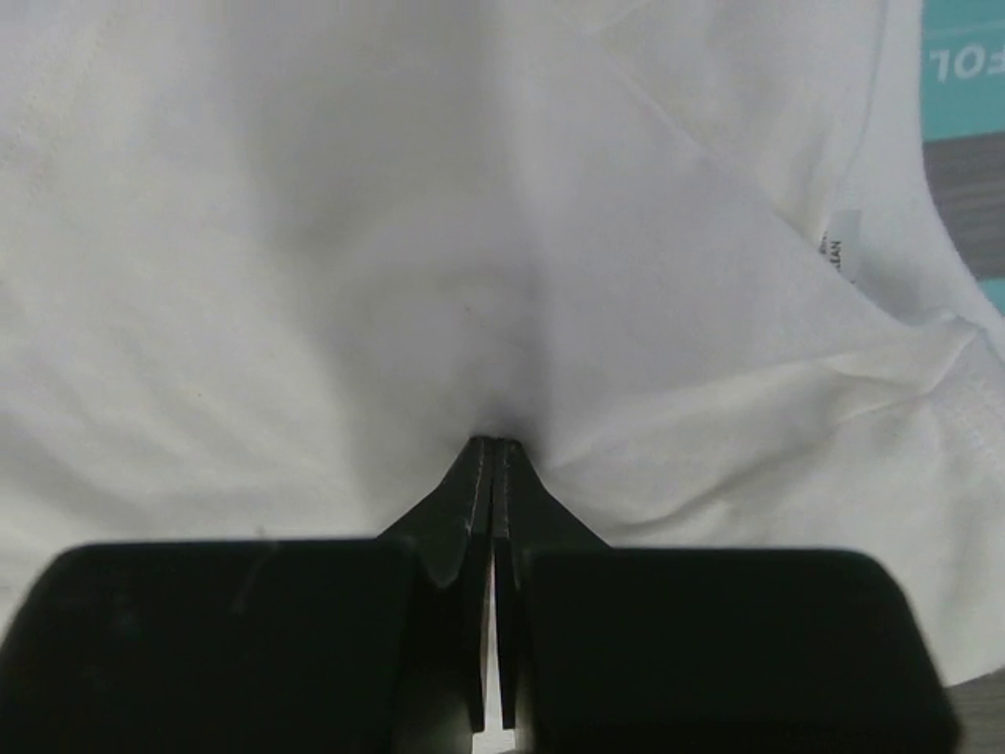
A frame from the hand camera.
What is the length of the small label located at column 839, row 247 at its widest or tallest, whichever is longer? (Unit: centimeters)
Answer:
1.2 cm.
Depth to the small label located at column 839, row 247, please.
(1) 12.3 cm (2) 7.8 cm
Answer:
(1)
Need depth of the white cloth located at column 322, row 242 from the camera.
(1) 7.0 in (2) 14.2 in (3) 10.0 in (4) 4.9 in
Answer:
(4)
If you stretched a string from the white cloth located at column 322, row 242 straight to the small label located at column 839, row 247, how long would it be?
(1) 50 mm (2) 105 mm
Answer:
(2)
